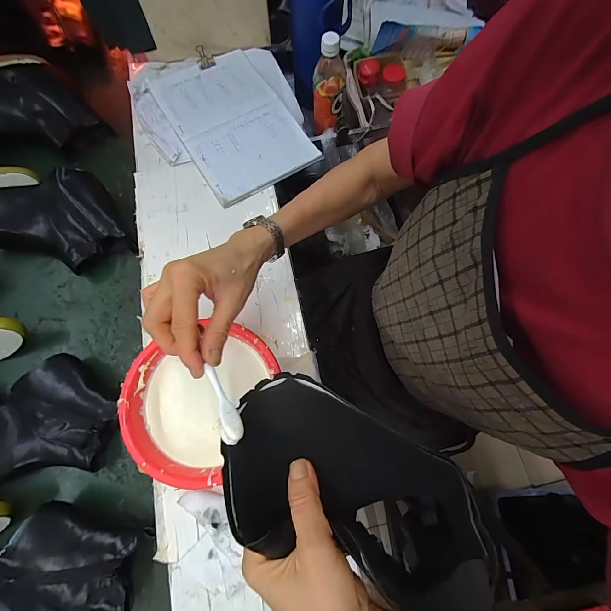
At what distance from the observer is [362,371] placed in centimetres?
50.7

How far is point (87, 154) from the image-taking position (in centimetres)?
58.0

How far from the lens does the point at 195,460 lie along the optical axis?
1.223ft

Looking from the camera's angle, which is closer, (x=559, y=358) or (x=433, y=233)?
(x=559, y=358)

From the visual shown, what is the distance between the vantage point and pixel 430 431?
45.7 centimetres

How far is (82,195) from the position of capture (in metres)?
0.505

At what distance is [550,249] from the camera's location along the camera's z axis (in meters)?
0.182

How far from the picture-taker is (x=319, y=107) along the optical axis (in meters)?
0.608

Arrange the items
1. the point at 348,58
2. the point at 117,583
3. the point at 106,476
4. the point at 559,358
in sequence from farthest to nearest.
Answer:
1. the point at 348,58
2. the point at 106,476
3. the point at 117,583
4. the point at 559,358

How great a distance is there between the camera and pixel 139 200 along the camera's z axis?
20.81 inches

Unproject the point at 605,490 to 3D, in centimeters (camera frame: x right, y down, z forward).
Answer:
(20.8, 12.9, 21.3)

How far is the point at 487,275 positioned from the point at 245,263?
20.0 centimetres

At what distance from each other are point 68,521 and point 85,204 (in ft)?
1.499

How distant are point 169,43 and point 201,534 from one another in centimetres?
83.8

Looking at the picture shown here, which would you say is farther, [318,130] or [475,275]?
[318,130]

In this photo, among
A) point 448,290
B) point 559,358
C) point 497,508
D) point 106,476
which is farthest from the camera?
point 497,508

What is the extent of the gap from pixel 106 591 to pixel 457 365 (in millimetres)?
499

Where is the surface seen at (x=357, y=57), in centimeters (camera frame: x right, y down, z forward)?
(11.2, -53.1, 65.8)

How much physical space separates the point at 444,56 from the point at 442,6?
9.6 centimetres

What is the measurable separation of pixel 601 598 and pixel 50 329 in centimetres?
94.2

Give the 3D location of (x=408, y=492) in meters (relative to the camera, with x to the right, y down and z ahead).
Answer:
(0.082, 0.150, 0.246)

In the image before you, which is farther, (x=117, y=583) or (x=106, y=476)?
(x=106, y=476)

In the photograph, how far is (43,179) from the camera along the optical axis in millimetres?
528
